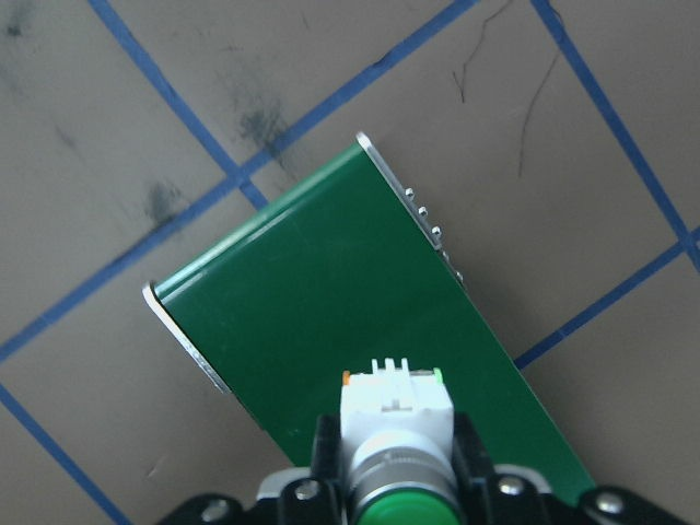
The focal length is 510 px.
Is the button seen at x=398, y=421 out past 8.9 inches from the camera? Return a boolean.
false
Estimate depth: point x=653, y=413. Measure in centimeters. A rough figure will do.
The estimated depth of point x=653, y=413 from the camera is 41 centimeters.
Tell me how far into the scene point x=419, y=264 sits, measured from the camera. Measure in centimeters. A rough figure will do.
Point x=419, y=264 lies at roughly 30 centimeters from the camera.
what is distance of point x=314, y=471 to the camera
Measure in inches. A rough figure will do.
Along the camera's viewing axis, point x=314, y=471 is 5 inches out.
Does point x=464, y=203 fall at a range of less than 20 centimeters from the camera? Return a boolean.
false
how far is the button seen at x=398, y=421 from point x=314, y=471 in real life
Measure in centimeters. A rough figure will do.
In the real scene, point x=314, y=471 and the button seen at x=398, y=421 are separated by 3 centimeters, point to point.
